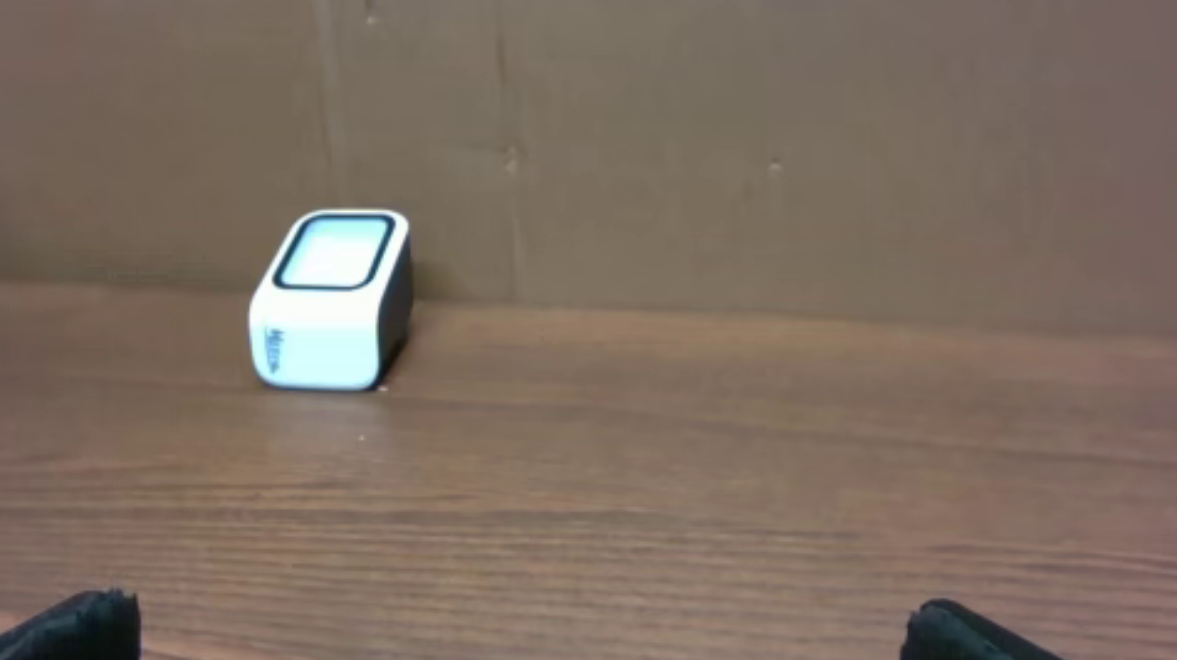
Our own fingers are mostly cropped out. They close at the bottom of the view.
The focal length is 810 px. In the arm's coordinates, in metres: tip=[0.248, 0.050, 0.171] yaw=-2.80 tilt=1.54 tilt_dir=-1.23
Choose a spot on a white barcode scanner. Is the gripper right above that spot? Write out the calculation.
White barcode scanner: pixel (335, 295)
Where the gripper would land: below the picture
Offset right in the picture ≈ -0.128 m
Offset up in the picture ≈ 0.405 m
Picture right, in the arm's axes = (cos(yaw), sin(yaw)) = (cos(-2.80), sin(-2.80)) = (-0.942, -0.335)
Picture up, in the arm's axes = (-sin(yaw), cos(yaw)) = (0.335, -0.942)
Move = offset right × picture right + offset up × picture up = -0.128 × (-0.942, -0.335) + 0.405 × (0.335, -0.942) = (0.256, -0.339) m
Target = tip + move = (0.248, 0.050) + (0.256, -0.339) = (0.504, -0.289) m
Length of the move = √(0.256² + (-0.339)²) = 0.425 m
Lined up (within 0.02 m)? 0.425 ≥ 0.02, so no
